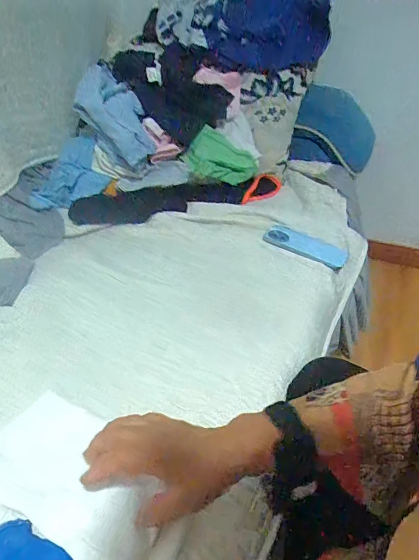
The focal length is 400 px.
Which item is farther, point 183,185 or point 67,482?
point 183,185

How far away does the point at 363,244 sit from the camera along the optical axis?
0.82 meters

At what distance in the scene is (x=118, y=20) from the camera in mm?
1123

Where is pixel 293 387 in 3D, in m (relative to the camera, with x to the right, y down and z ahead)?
(0.111, 0.143, 0.525)

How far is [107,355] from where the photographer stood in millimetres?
543

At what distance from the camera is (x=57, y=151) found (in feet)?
3.06

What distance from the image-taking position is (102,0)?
108.3 cm

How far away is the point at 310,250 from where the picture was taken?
0.78 m

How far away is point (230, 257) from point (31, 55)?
0.66 metres

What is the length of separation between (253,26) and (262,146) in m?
0.37

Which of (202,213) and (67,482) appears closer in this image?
(67,482)

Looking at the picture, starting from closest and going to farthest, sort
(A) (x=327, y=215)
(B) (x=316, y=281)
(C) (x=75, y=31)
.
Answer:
1. (B) (x=316, y=281)
2. (A) (x=327, y=215)
3. (C) (x=75, y=31)

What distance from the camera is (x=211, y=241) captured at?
797 mm

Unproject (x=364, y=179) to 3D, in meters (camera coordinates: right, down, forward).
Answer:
(0.408, -0.265, 1.044)

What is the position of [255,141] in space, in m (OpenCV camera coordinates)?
(0.121, -0.362, 1.041)

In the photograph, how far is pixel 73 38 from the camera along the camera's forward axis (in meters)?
0.97

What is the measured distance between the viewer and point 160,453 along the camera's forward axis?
349 millimetres

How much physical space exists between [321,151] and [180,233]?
0.50 m

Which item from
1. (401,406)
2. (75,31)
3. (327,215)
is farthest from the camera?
(75,31)

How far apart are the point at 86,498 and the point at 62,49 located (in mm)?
969

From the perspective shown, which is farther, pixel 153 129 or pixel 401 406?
pixel 153 129

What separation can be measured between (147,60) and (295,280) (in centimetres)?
67.9

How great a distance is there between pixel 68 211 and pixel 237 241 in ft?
1.25
